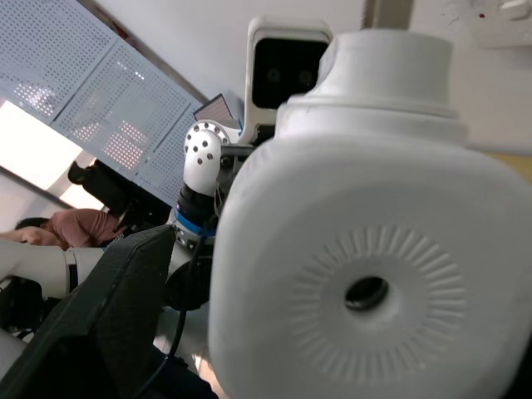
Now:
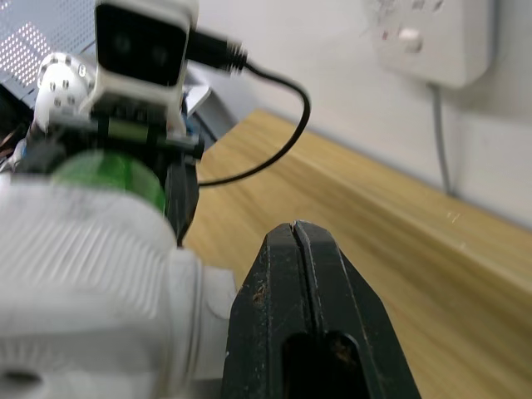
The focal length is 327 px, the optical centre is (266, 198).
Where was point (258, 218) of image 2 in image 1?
hidden
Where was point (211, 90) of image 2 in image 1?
hidden
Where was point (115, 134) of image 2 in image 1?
hidden
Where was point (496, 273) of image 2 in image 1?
out of view
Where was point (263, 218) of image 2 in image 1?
hidden
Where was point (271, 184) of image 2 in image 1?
hidden
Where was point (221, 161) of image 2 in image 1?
hidden
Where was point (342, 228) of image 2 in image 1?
hidden
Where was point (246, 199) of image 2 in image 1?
hidden
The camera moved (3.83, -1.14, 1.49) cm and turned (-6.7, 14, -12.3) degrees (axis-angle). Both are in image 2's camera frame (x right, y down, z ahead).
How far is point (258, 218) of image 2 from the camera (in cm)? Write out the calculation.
Match in image 1: hidden, so can't triangulate
Depth: about 49.1 cm
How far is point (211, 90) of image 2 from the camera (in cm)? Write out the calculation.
Match in image 1: hidden, so can't triangulate
Depth: about 92.9 cm
